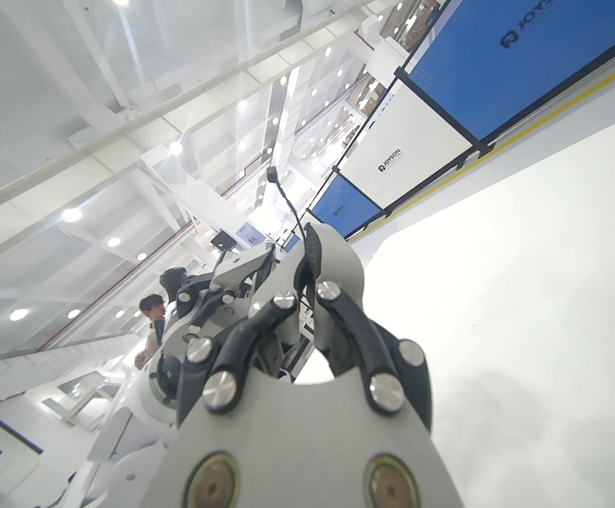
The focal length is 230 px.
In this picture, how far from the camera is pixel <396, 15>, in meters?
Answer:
Around 7.73 m.
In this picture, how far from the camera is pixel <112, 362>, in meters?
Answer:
Around 6.28 m.
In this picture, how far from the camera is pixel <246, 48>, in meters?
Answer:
Around 5.81 m.
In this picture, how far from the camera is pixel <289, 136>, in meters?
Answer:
Around 7.60 m.
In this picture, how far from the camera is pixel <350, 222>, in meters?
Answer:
Around 3.65 m.
